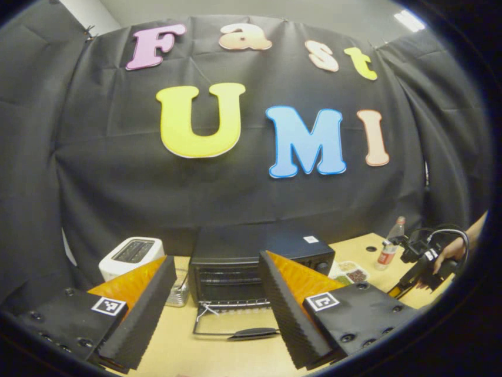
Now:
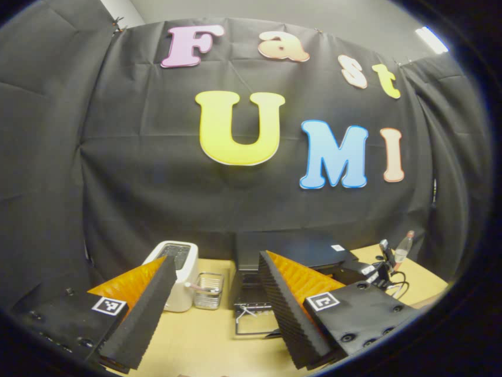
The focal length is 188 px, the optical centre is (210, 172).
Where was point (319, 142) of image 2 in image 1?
[287, 128]
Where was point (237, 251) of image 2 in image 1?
[197, 245]
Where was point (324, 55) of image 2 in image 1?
[289, 42]
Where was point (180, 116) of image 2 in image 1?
[144, 115]
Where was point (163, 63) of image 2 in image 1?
[128, 66]
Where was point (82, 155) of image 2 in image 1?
[57, 160]
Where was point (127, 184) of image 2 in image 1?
[98, 184]
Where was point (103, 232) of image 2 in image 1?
[82, 233]
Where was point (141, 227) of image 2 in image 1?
[114, 225]
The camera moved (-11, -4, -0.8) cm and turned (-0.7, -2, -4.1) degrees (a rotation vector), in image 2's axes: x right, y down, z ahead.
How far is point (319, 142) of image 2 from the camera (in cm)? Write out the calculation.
Match in image 1: (287, 128)
Lens distortion: too large to triangulate
Depth ≈ 66.4 cm
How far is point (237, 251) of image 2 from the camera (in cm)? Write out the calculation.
Match in image 1: (197, 245)
Lens distortion: too large to triangulate
Depth ≈ 47.7 cm
